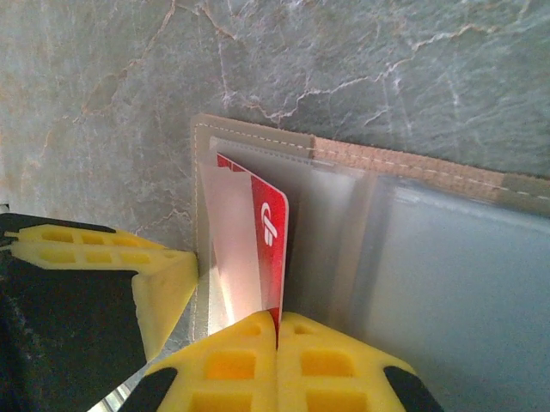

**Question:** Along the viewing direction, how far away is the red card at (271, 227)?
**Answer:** Its depth is about 3.7 in.

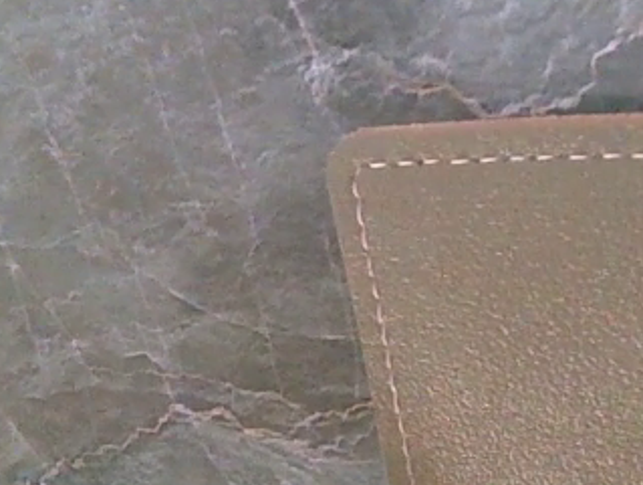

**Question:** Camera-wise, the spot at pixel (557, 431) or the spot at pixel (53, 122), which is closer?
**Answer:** The spot at pixel (557, 431), it seems.

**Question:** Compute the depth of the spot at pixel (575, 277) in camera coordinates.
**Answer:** Depth: 3.2 in.

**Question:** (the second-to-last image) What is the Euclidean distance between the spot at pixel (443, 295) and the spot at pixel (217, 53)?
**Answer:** The distance is about 4.2 in.

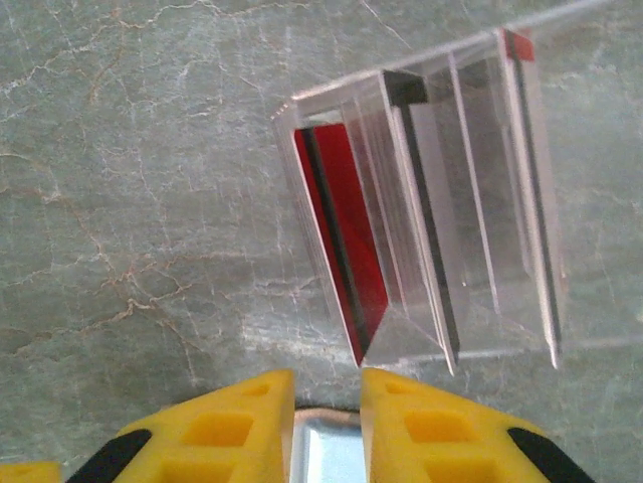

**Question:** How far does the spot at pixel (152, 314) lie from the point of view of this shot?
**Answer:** Roughly 8.2 in from the viewpoint.

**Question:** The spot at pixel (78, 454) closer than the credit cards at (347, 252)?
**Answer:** No

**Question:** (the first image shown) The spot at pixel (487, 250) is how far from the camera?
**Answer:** The depth is 2.7 in.

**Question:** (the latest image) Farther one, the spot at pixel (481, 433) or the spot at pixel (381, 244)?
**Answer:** The spot at pixel (381, 244), by depth.

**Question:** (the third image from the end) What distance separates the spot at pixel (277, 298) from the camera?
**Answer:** Somewhere near 3.6 in.

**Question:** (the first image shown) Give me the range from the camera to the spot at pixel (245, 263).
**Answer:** 4.6 in.

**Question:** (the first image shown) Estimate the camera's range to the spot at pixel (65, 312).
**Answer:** Its depth is about 3.7 in.

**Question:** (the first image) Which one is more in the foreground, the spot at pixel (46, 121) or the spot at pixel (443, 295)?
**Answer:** The spot at pixel (443, 295) is in front.

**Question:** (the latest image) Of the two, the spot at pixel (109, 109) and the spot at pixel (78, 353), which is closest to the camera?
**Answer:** Closer: the spot at pixel (109, 109)

